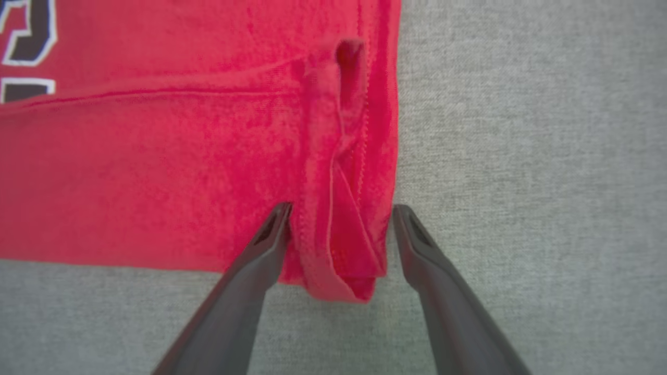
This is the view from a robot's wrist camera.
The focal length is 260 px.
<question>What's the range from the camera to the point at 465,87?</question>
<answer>9.6 cm</answer>
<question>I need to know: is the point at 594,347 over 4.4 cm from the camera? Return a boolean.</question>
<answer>true</answer>
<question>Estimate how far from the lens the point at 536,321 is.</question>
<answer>9.8 cm</answer>
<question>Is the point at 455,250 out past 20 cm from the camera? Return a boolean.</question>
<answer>false</answer>
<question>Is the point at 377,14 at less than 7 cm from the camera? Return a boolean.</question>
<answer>false</answer>
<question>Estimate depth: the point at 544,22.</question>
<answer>9.6 cm</answer>
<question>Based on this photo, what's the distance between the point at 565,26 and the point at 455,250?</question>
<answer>9.9 cm</answer>
